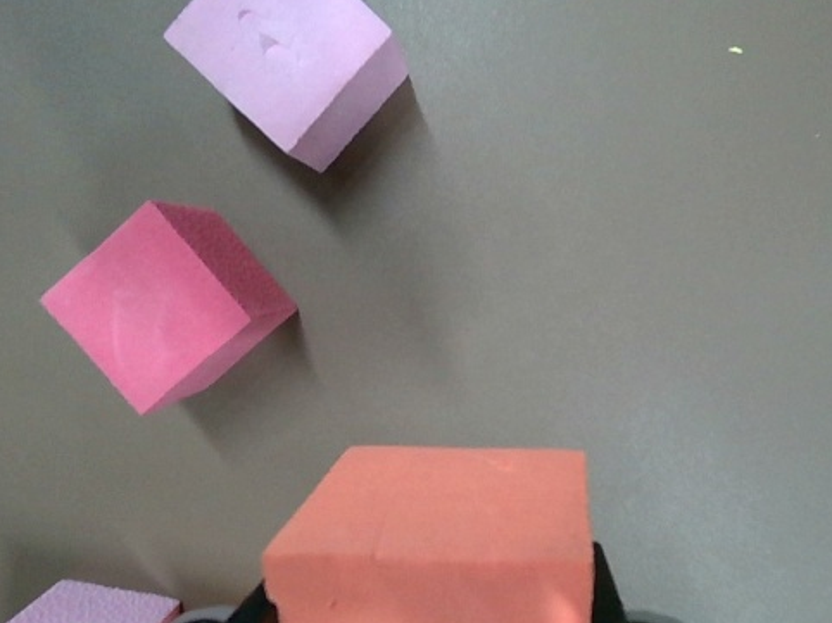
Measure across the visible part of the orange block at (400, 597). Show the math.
Actual span ≈ 5.9 cm
Opposite edges: (271, 597), (591, 597)
Span in pixels = 591 - 271 = 320 px
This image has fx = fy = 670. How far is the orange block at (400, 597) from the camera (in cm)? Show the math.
Distance from the camera = focal length × actual span / span in pixels = 670 × 5.9 / 320 = 12.4 cm
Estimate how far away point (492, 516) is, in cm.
13.3
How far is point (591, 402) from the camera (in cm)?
31.8
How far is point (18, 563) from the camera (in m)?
0.328
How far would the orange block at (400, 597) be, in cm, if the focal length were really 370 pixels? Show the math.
Distance from the camera = focal length × actual span / span in pixels = 370 × 5.9 / 320 = 6.8 cm
